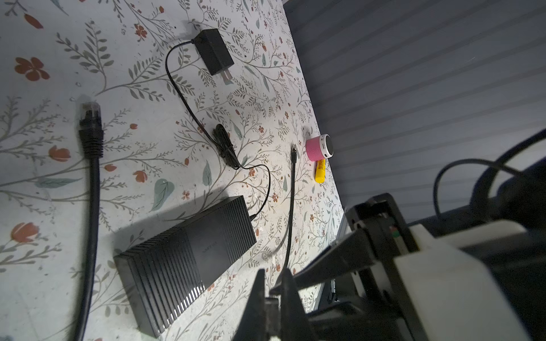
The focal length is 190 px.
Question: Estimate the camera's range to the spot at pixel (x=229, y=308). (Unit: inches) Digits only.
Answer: 9.5

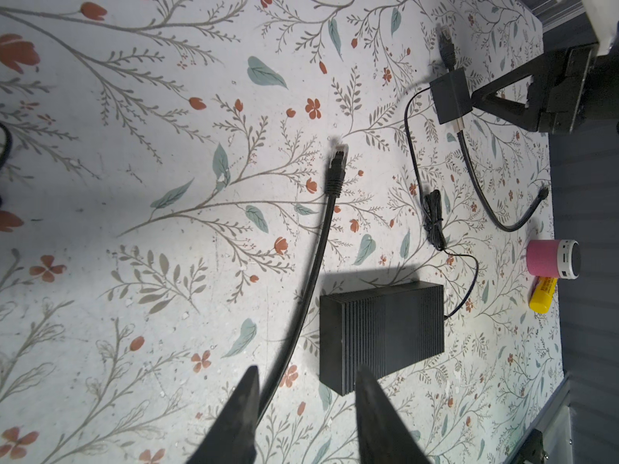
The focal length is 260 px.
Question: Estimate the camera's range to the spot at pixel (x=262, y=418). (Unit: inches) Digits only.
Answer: 7.2

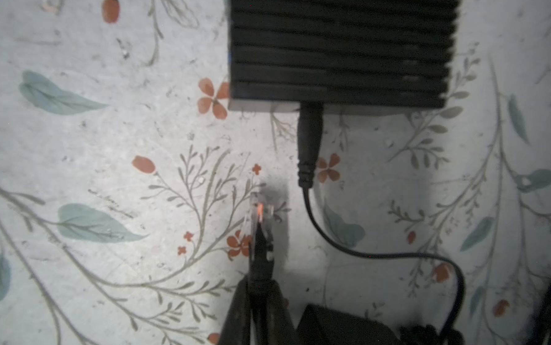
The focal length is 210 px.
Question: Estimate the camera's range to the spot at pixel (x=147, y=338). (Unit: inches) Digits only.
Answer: 3.5

